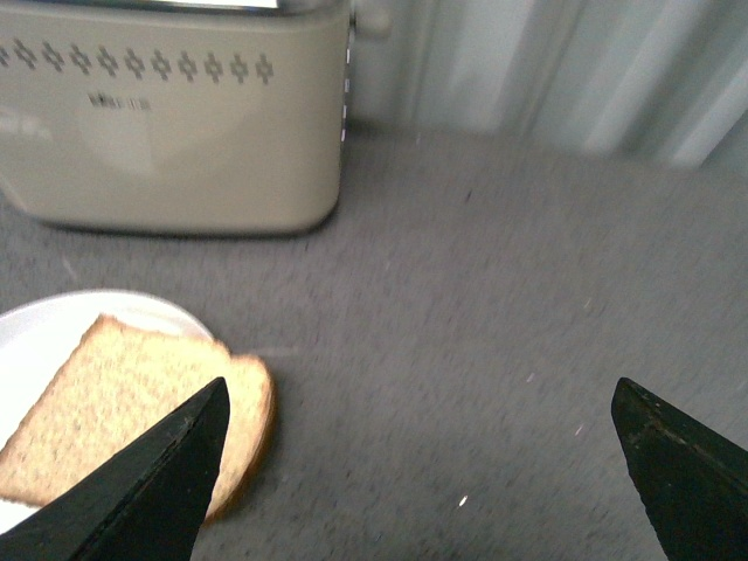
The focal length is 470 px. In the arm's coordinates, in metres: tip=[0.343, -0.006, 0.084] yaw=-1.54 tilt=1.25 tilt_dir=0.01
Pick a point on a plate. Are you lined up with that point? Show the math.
Plate: at (40, 332)
Where the gripper would land if lowered straight down: below the picture
Offset right in the picture: about -0.210 m
Offset up in the picture: about 0.124 m
Picture right, in the arm's axes = (cos(yaw), sin(yaw)) = (cos(-1.54), sin(-1.54)) = (0.031, -1.000)
Picture up, in the arm's axes = (-sin(yaw), cos(yaw)) = (1.000, 0.031)
Move = offset right * picture right + offset up * picture up = -0.210 * (0.031, -1.000) + 0.124 * (1.000, 0.031) = (0.117, 0.214) m
New position = tip + move = (0.343, -0.006) + (0.117, 0.214) = (0.460, 0.208) m
Distance to move = sqrt(0.117^2 + 0.214^2) = 0.244 m
Lined up (within 0.02 m)? 0.244 >= 0.02, so no
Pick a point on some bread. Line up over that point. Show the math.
Bread: at (125, 376)
Where the gripper would land if lowered straight down: below the picture
Offset right in the picture: about -0.141 m
Offset up in the picture: about 0.089 m
Picture right, in the arm's axes = (cos(yaw), sin(yaw)) = (cos(-1.54), sin(-1.54)) = (0.031, -1.000)
Picture up, in the arm's axes = (-sin(yaw), cos(yaw)) = (1.000, 0.031)
Move = offset right * picture right + offset up * picture up = -0.141 * (0.031, -1.000) + 0.089 * (1.000, 0.031) = (0.085, 0.144) m
New position = tip + move = (0.343, -0.006) + (0.085, 0.144) = (0.428, 0.138) m
Distance to move = sqrt(0.085^2 + 0.144^2) = 0.167 m
Lined up before the move (within 0.02 m)? 0.167 >= 0.02, so no
